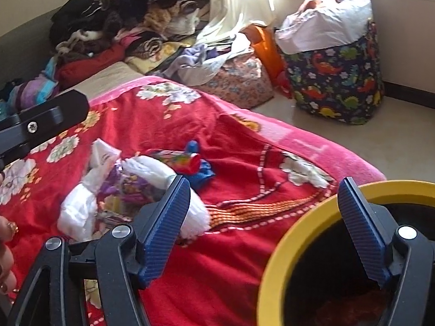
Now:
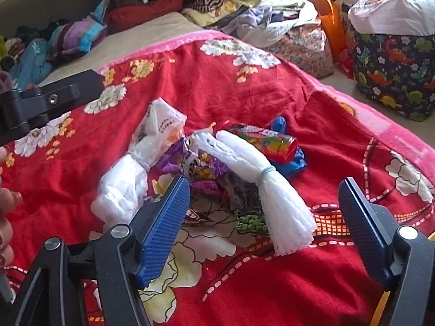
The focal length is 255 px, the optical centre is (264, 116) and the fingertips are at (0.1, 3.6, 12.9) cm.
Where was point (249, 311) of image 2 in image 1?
[172, 286]
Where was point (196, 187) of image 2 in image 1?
[129, 199]
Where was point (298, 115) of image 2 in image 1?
[209, 137]
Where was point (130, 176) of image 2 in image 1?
[82, 198]
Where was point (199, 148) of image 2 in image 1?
[128, 171]
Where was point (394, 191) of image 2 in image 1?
[286, 183]
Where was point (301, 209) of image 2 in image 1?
[197, 205]
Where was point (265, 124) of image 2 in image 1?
[183, 149]
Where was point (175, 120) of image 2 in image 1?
[111, 154]
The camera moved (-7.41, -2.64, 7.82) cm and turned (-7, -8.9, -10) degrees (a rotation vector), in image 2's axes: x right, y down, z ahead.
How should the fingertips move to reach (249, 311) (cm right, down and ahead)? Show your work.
Match in image 1: (172, 286)
Lens distortion: too large to triangulate
Depth by eye ~ 15.9 cm
Right of the camera ~ -1.2 cm
Down from the camera ~ 15.6 cm
From the fingertips = (right, down, depth) - fingertips = (-1.2, 15.6, 15.9) - (0.1, 3.6, 12.9) = (-1.3, 12.0, 3.0) cm
Would the fingertips close on that exact spot? no
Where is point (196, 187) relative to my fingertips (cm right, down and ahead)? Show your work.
Match in image 1: (129, 199)
Lens distortion: too large to triangulate
Depth by eye ~ 23.5 cm
Right of the camera ~ -6.6 cm
Down from the camera ~ 6.9 cm
From the fingertips = (right, down, depth) - fingertips = (-6.6, 6.9, 23.5) - (0.1, 3.6, 12.9) = (-6.7, 3.3, 10.6) cm
Would the fingertips close on that exact spot? no
